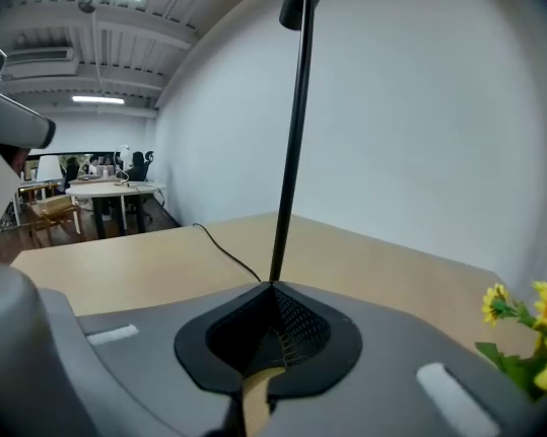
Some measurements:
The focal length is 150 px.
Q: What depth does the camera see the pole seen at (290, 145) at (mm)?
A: That's 111 mm.
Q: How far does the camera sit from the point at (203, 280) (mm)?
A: Approximately 232 mm.
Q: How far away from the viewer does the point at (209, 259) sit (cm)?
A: Maybe 29.6 cm.
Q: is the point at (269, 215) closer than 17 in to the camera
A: no
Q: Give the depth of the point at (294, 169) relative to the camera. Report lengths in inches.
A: Roughly 4.8 in.
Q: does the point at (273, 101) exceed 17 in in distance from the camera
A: yes
